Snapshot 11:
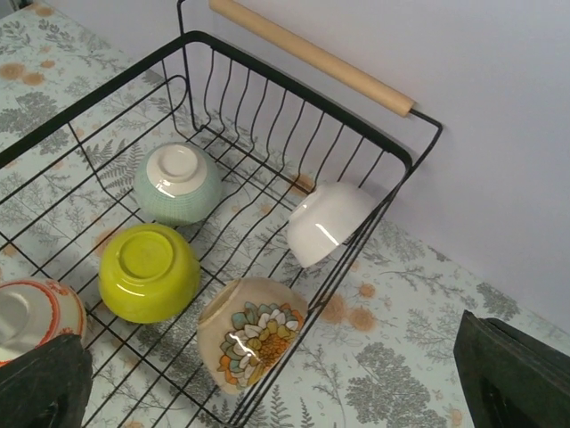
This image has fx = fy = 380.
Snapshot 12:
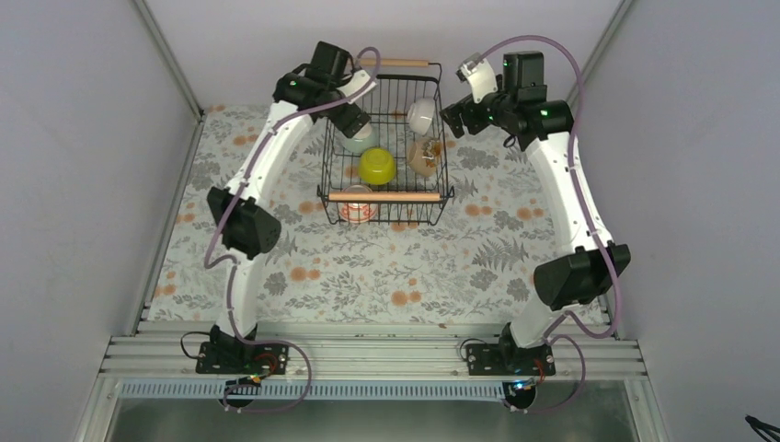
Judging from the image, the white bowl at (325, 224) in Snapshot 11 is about 98 millimetres long.
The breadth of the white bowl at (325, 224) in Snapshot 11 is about 60 millimetres.
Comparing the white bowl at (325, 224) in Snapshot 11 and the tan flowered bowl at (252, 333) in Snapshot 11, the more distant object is the white bowl.
